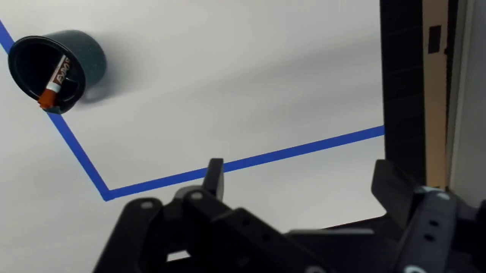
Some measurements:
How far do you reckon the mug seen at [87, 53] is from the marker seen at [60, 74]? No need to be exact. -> Around 0.05m
